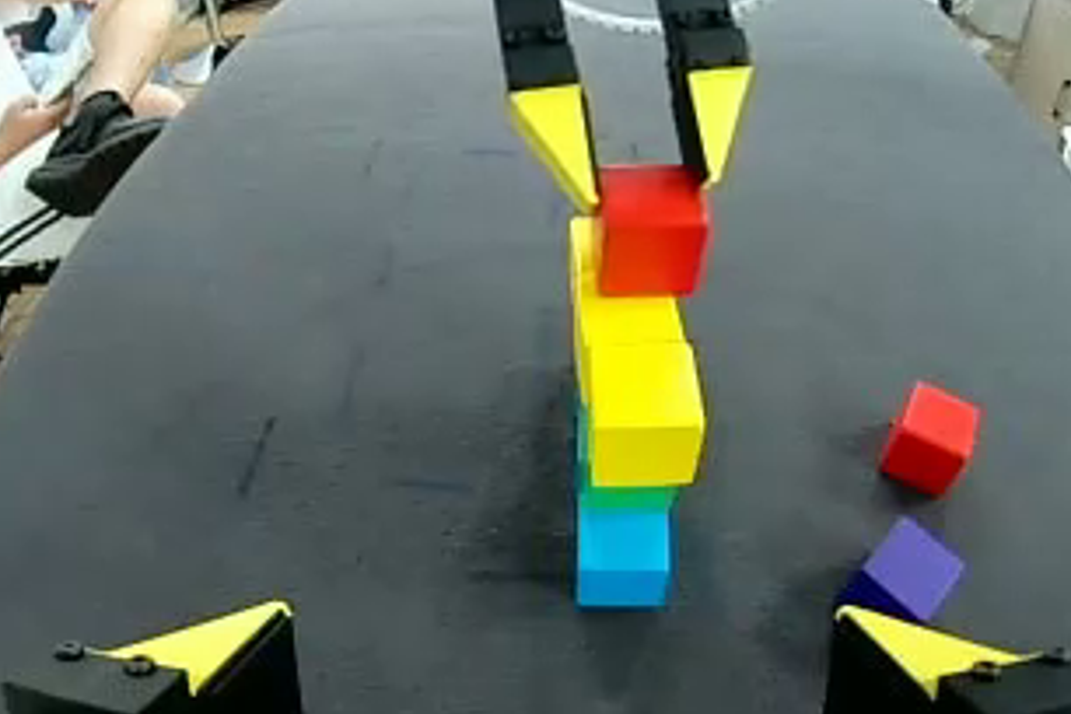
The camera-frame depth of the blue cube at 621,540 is 23.4 cm.
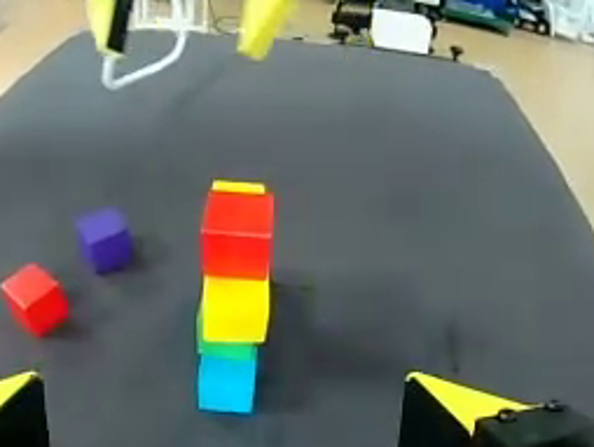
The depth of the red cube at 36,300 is 28.7 cm.
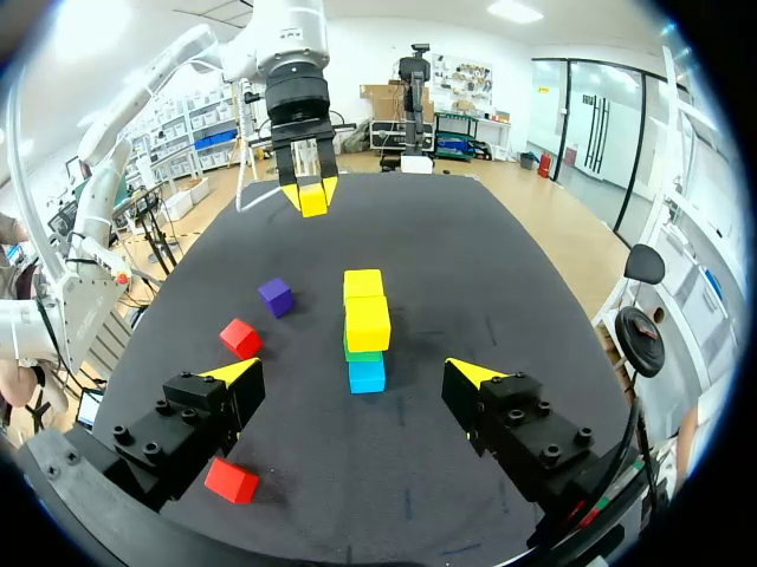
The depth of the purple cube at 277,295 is 27.3 cm.
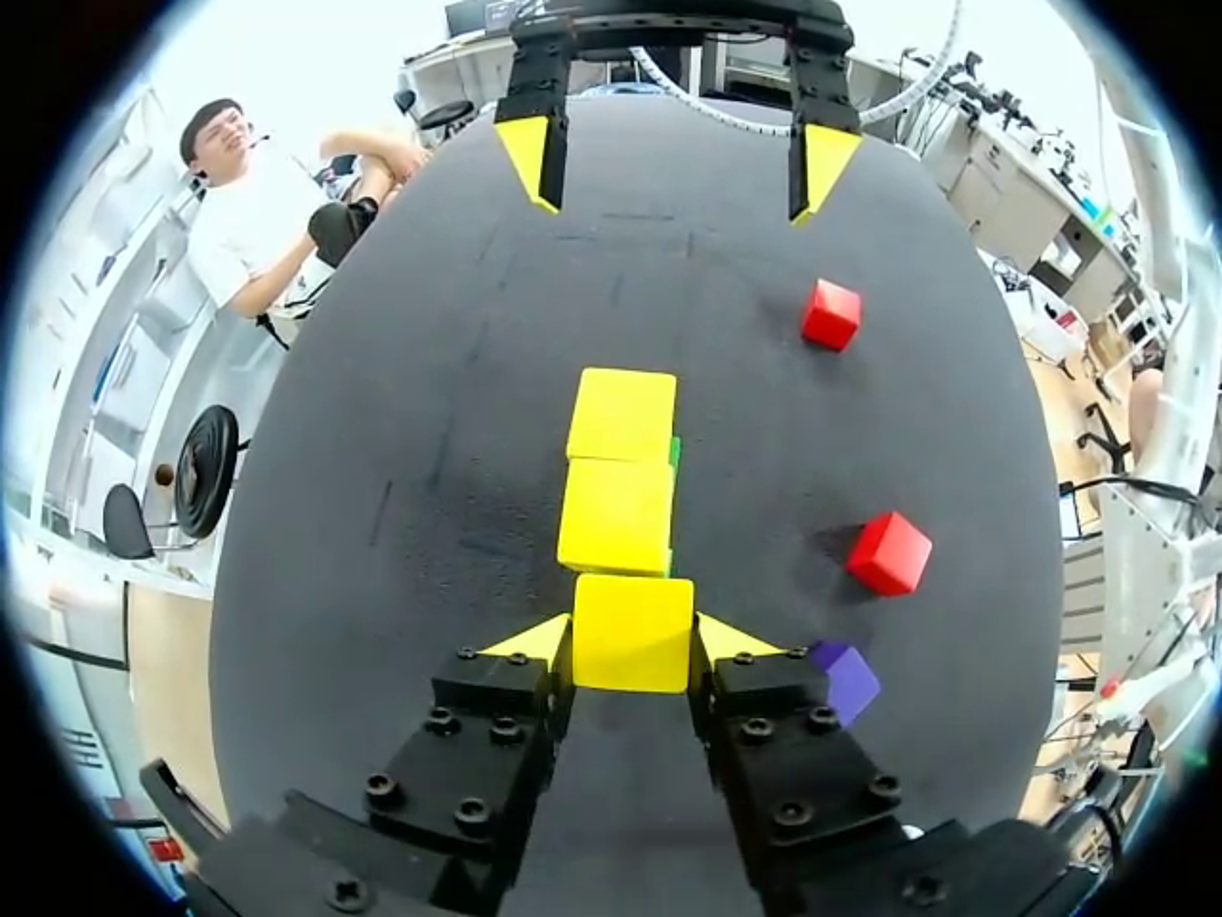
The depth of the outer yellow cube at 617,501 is 11.3 cm.
